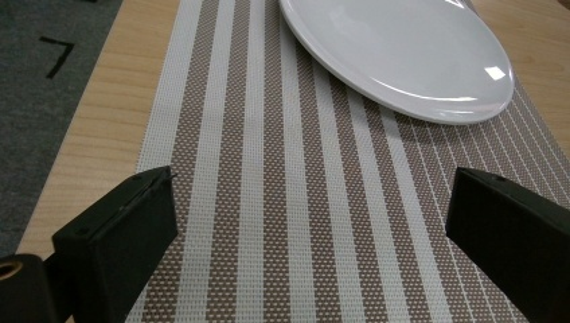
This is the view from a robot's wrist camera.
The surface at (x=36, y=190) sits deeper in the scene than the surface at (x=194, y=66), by 53.5cm.
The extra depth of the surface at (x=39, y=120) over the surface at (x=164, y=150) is 65.7cm.
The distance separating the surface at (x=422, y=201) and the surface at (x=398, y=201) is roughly 1.7cm.
